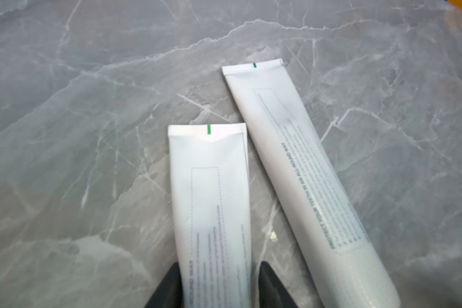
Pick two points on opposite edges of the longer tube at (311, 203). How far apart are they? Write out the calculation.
Real span ≈ 3.9 cm
Edge pixels: (286, 217), (343, 188)
Span in the image = √((343 − 286)² + (217 − 188)²) = 64 px
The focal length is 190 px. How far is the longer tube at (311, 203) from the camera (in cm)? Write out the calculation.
Distance = focal length × real span ÷ span in the image = 190 × 3.9 ÷ 64 = 11.6 cm
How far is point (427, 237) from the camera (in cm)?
12.0
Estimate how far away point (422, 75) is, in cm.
16.6
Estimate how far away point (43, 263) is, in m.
0.091
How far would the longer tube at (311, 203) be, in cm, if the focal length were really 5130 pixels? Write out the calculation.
Distance = focal length × real span ÷ span in the image = 5130 × 3.9 ÷ 64 = 312.6 cm
